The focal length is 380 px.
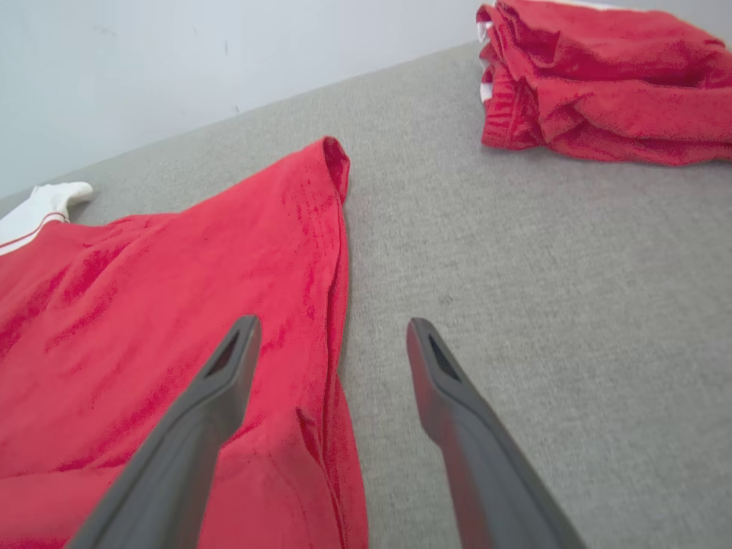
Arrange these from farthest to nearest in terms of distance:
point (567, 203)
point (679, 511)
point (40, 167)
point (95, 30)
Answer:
1. point (40, 167)
2. point (95, 30)
3. point (567, 203)
4. point (679, 511)

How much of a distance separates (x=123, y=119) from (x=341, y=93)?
0.488m

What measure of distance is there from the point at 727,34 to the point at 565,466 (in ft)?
2.826

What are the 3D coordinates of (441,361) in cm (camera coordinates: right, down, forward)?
(1.8, 2.1, 9.1)

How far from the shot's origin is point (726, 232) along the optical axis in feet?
0.594

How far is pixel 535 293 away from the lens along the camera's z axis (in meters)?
0.182

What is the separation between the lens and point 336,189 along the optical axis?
22.2cm

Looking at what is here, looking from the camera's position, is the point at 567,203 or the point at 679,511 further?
the point at 567,203

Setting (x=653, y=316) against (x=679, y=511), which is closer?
(x=679, y=511)

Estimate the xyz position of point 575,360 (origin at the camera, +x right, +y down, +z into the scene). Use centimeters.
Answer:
(8.7, 3.6, 16.2)

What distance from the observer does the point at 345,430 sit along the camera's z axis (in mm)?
158

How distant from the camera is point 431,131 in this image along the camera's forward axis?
27.0 centimetres

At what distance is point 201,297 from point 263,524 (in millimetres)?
124

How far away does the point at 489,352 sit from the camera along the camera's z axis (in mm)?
169

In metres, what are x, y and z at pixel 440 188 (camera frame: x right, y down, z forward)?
(0.045, -0.052, 0.232)

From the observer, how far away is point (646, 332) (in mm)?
163

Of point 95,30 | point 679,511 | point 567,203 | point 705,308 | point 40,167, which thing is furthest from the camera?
point 40,167

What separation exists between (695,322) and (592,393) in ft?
0.177

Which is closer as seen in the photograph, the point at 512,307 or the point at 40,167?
the point at 512,307

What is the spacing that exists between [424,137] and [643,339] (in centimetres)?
17.8

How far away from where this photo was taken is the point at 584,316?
0.563 feet

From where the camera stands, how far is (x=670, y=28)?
9.85 inches
